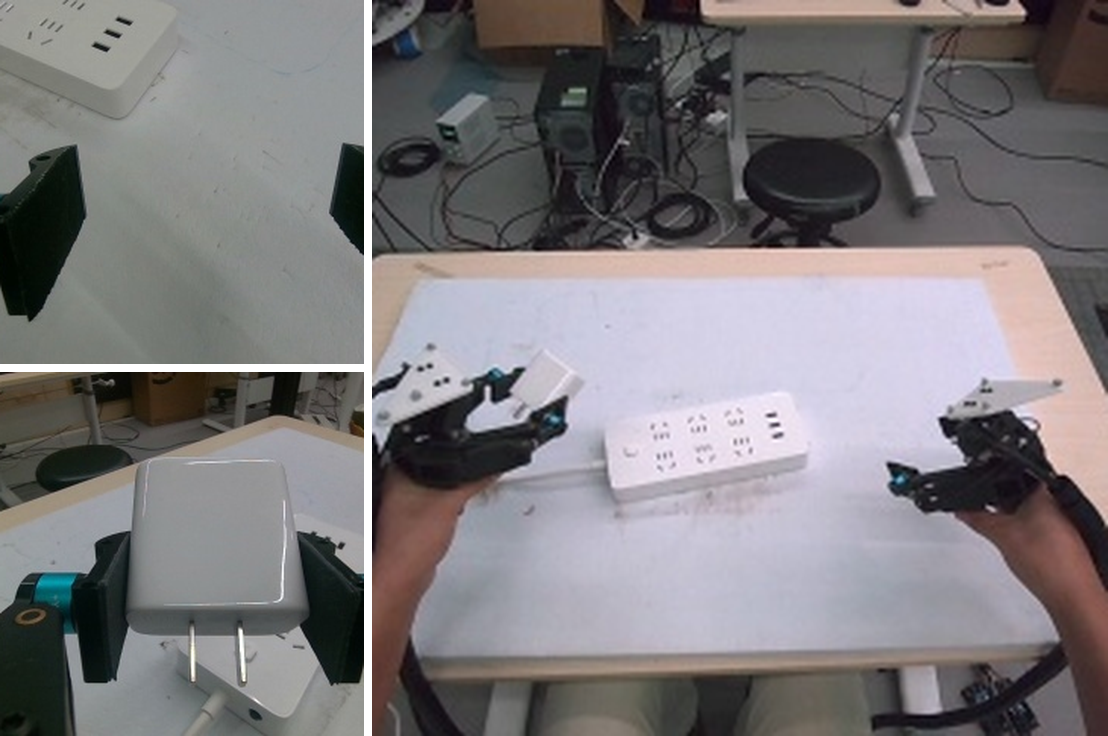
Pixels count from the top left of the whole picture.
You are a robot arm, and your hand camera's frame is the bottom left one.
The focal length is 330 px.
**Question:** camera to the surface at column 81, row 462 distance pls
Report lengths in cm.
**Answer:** About 105.2 cm.

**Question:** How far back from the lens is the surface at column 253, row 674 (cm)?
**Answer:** Depth: 21.1 cm.

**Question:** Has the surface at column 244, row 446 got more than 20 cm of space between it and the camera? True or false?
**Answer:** True

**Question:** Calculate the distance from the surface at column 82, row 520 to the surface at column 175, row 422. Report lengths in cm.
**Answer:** It comes to 242.4 cm.

